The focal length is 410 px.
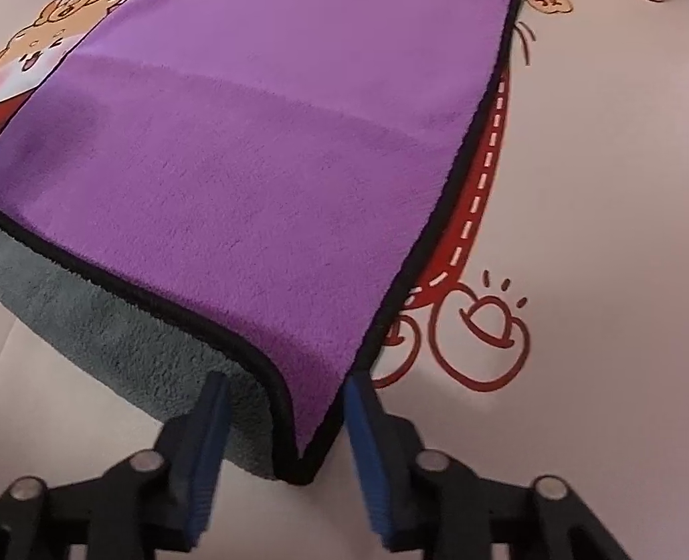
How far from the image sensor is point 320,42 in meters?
0.204

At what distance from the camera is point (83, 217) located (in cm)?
17.4

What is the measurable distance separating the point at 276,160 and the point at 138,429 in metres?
0.132

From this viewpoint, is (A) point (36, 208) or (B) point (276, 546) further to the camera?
(A) point (36, 208)

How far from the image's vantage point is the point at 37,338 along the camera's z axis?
0.157m

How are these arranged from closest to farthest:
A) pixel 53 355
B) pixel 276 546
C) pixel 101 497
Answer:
1. pixel 101 497
2. pixel 276 546
3. pixel 53 355

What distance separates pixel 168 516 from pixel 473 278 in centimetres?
13.7

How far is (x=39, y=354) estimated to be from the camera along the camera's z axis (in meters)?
0.154

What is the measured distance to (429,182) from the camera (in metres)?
0.173

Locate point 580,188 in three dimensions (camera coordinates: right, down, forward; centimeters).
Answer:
(11.7, -4.4, 17.4)

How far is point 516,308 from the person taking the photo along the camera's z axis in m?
0.157

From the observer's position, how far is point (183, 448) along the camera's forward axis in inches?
3.13

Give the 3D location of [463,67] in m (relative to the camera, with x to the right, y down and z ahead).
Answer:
(0.068, -0.114, 0.195)

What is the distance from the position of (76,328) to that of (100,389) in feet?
0.093

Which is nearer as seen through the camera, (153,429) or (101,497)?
(101,497)

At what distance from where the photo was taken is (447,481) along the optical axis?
0.074m
